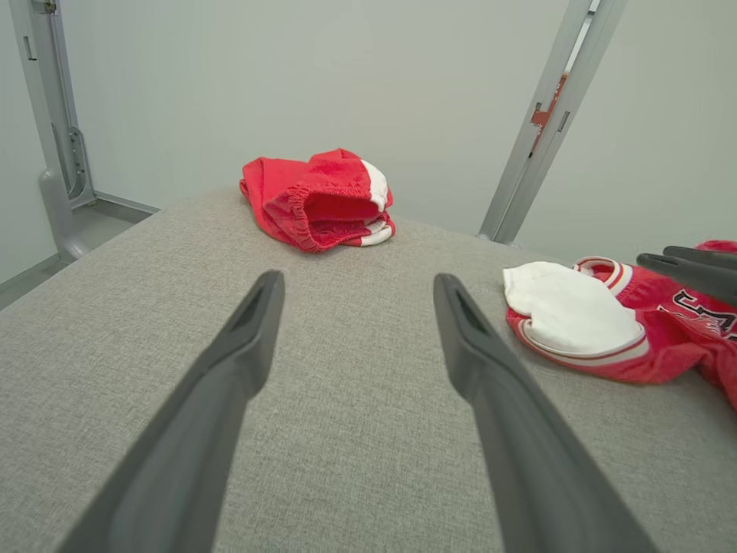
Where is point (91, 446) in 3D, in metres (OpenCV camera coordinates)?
(-0.142, 0.088, 0.182)

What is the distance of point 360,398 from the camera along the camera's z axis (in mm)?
234

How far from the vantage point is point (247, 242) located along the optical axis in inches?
13.89

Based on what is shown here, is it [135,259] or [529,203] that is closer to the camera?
[135,259]

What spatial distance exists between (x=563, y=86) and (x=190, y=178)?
2.562ft

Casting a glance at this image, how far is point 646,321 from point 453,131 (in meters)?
0.497

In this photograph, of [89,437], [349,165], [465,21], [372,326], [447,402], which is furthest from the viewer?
[465,21]

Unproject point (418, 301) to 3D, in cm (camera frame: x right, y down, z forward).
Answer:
(4.2, 2.1, 31.9)

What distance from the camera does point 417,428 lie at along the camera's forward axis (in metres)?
0.225

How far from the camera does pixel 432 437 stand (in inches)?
8.76

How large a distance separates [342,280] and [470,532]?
0.650 feet

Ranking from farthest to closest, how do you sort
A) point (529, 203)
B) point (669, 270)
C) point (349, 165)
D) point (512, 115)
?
point (529, 203), point (512, 115), point (349, 165), point (669, 270)

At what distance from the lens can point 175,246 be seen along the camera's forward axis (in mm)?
333

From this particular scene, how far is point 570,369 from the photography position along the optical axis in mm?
288

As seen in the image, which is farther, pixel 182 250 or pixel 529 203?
pixel 529 203

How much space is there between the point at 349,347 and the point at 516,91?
588 millimetres

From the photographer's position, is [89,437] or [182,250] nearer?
[89,437]

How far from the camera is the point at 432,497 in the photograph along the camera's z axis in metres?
0.197

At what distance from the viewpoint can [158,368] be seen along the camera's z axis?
22.4cm

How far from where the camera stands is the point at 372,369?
253 mm

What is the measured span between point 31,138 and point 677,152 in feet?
3.582

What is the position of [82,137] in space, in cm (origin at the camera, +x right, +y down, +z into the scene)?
(-70.0, -34.0, 84.8)

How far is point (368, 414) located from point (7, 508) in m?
0.180
